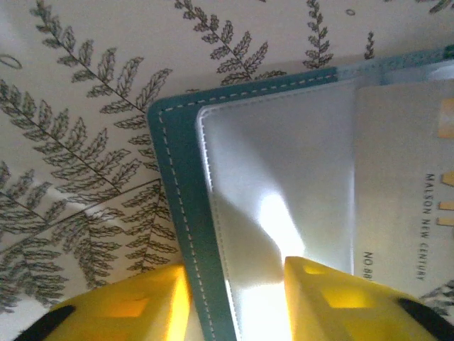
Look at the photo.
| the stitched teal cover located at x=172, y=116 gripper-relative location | left 18 mm, then up 52 mm, then forward 6 mm |
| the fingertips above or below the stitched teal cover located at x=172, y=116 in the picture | below |
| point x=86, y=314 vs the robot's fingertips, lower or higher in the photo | lower |
